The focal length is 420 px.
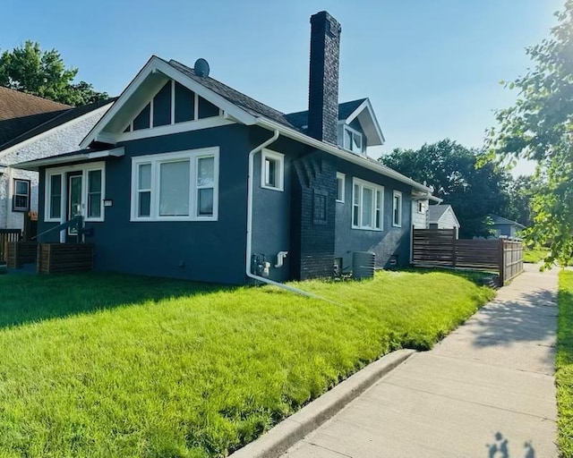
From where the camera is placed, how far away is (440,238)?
671 inches

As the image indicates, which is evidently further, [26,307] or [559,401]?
[26,307]

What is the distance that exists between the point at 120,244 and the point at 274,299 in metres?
5.47

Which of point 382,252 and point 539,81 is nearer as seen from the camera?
point 539,81

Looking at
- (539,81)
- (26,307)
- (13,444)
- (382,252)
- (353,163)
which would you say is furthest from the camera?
(382,252)

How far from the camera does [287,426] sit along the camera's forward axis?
10.7ft

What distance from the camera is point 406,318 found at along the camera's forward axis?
687 cm

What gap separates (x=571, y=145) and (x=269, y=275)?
649 cm

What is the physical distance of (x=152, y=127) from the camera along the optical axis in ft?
33.1

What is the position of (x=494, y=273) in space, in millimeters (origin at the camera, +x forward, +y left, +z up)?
(15289, -7656, -1630)

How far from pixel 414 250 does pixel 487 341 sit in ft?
37.8

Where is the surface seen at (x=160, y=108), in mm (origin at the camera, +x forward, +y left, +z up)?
(10000, 3026, 2897)

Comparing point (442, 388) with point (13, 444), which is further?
point (442, 388)

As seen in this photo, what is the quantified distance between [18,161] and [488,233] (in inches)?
1693

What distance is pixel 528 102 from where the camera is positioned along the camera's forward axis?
149 inches

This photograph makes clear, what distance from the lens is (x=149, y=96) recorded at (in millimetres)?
10141

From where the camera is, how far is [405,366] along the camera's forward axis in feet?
17.1

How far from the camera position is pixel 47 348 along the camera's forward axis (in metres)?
4.01

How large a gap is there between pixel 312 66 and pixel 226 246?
5714 millimetres

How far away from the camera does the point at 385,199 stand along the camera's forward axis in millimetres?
15297

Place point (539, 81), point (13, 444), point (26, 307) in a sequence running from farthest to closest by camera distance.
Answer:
1. point (26, 307)
2. point (539, 81)
3. point (13, 444)

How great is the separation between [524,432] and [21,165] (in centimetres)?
1411

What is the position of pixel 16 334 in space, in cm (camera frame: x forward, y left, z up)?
(449, 291, -114)
